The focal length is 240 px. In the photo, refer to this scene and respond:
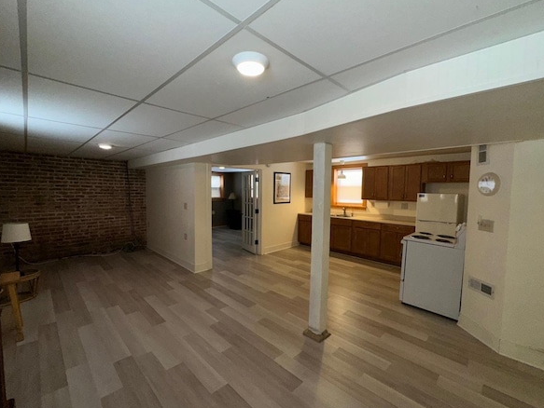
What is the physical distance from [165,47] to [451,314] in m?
3.84

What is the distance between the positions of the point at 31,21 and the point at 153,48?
45 cm

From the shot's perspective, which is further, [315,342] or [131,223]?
[131,223]

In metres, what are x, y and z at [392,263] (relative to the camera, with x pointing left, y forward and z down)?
(-2.42, 4.78, 1.20)

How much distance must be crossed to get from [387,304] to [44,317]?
14.3ft

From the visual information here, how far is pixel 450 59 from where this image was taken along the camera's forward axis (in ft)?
4.01

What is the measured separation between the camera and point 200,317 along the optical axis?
2.88 m

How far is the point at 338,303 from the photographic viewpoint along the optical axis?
3268 mm

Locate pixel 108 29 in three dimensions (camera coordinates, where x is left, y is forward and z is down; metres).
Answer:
(0.71, 1.01, -0.76)

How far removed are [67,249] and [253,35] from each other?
20.4ft

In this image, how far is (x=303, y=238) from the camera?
20.9 feet

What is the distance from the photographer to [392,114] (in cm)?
149

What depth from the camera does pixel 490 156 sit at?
2.49 m

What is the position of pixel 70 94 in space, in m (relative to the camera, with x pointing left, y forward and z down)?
(1.48, 1.72, -0.81)

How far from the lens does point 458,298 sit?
2.84m

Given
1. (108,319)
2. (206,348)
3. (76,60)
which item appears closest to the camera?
(76,60)

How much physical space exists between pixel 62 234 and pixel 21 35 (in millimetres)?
5403

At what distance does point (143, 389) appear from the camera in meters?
1.84

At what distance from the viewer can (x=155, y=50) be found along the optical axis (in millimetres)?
1169

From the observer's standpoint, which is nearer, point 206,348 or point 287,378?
point 287,378

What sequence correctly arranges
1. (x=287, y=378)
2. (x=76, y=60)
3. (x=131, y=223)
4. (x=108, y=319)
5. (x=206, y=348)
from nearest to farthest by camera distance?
(x=76, y=60) < (x=287, y=378) < (x=206, y=348) < (x=108, y=319) < (x=131, y=223)

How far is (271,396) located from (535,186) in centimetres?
293
